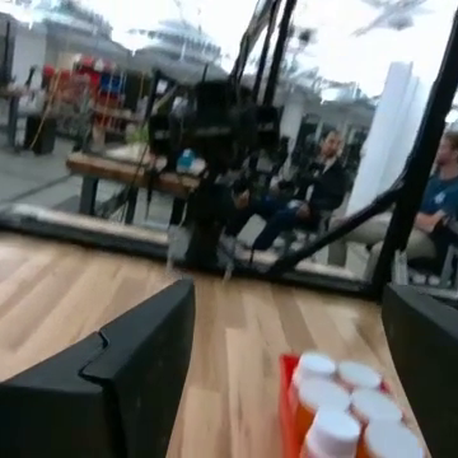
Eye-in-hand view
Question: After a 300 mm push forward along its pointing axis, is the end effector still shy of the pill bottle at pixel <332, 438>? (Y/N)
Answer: N.

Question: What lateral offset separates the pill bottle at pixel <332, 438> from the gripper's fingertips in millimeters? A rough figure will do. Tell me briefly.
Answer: Maybe 46 mm right.

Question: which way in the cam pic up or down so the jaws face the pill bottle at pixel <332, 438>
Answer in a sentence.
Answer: It has to go down to point at the pill bottle at pixel <332, 438>.

